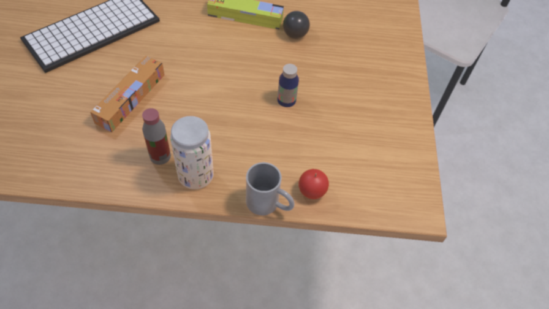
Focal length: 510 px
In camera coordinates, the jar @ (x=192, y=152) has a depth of 36 inches.
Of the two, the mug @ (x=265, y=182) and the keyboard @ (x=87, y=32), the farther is the keyboard.
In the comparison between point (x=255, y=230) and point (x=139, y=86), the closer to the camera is point (x=139, y=86).
